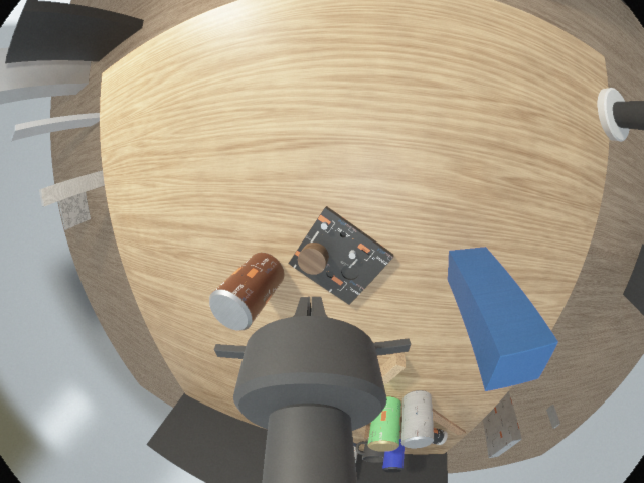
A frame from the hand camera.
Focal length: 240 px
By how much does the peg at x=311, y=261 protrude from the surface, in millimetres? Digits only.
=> 21
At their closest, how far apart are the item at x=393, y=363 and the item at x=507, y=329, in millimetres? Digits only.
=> 169
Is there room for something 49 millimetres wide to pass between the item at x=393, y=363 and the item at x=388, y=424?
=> yes
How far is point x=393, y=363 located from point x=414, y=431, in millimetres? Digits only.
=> 160
